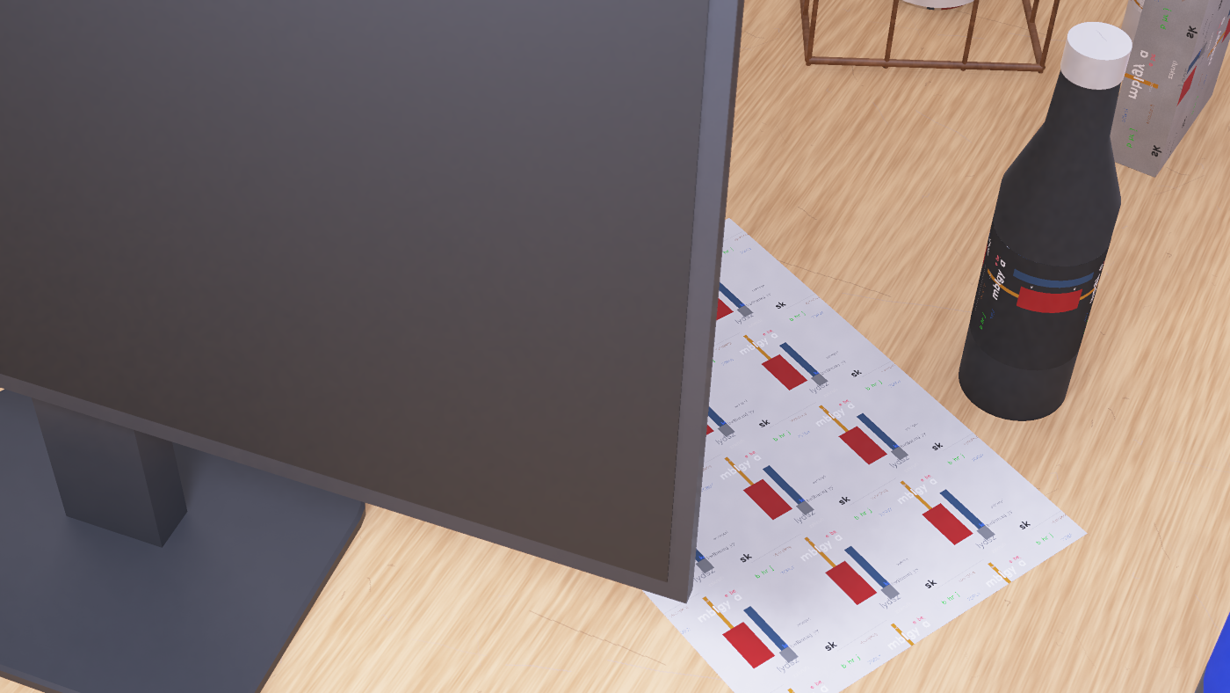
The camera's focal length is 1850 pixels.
depth check: the bottle at (1049,239) vs point (973,256), which is farther
Answer in a sentence. -> From the camera's viewpoint, the farther of the bottle at (1049,239) and point (973,256) is point (973,256).
What's the distance from my viewpoint to point (316,467)? Tell me briefly. -> In camera coordinates, point (316,467) has a depth of 81 centimeters.
Give me the range from the camera to point (900,557). Tell me briefly. -> Point (900,557) lies at roughly 94 centimeters from the camera.
how far away is point (242,254) from the camera in this shot
Tell me briefly. -> Looking through the camera, point (242,254) is about 73 centimeters away.
Please tell me the depth of point (927,114) as seen from the camera. Tell me briefly. -> Point (927,114) has a depth from the camera of 120 centimeters.
Please report the distance between the lens and point (6,405). Tell me briefly. -> The camera depth at point (6,405) is 99 centimeters.
Say the depth of point (1004,128). Tell me briefly. -> Point (1004,128) sits 119 centimeters from the camera.
I'd like to know the distance between the bottle at (1049,239) and point (973,256). Answer in a sentence. -> The vector from the bottle at (1049,239) to point (973,256) has a length of 19 centimeters.
